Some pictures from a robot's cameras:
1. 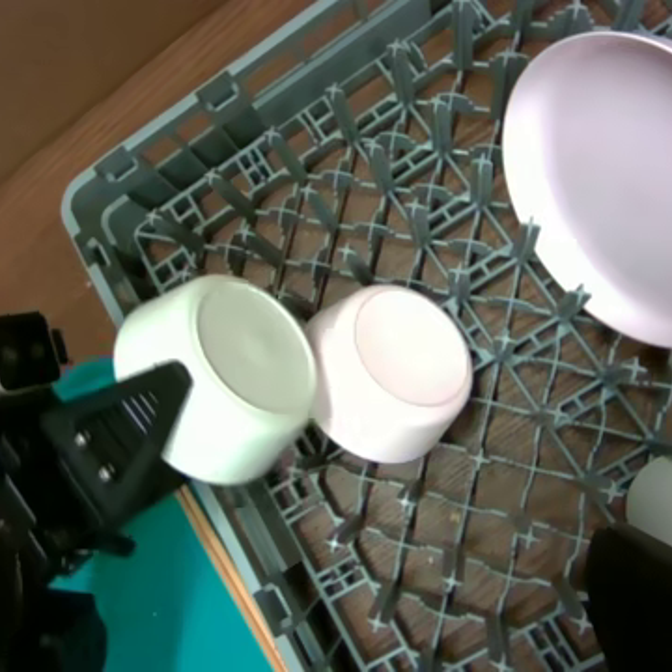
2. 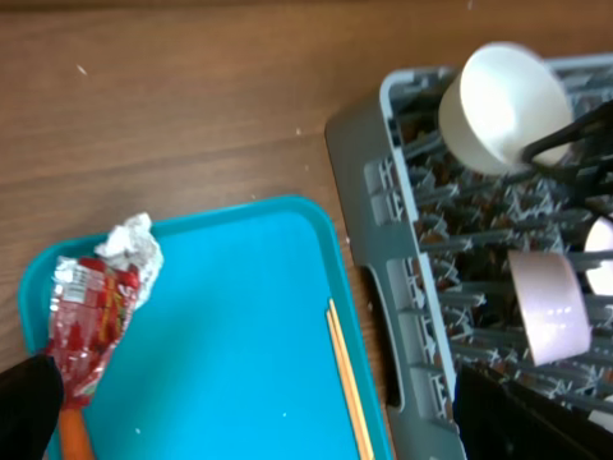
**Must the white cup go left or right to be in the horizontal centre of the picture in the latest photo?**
left

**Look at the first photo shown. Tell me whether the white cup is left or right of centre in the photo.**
left

